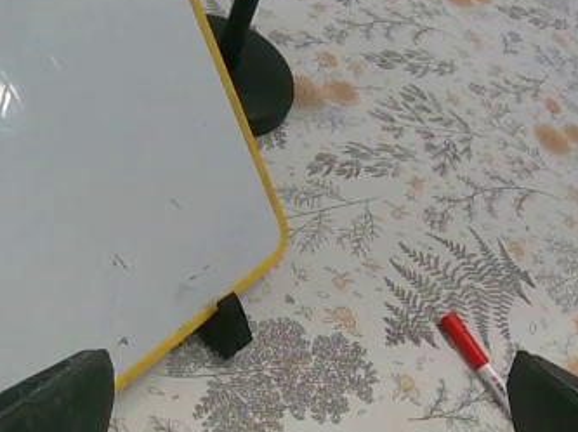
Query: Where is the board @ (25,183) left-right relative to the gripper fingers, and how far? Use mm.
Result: left 128 mm
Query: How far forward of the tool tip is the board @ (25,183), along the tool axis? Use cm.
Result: 14.3 cm
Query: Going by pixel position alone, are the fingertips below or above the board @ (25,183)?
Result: below
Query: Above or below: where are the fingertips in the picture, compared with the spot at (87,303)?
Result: below
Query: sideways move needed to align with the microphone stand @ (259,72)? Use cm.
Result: left 4.5 cm
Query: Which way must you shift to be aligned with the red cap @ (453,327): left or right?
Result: right
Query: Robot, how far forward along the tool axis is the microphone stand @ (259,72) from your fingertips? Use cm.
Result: 36.8 cm
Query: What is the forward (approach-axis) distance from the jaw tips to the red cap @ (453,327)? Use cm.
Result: 19.5 cm
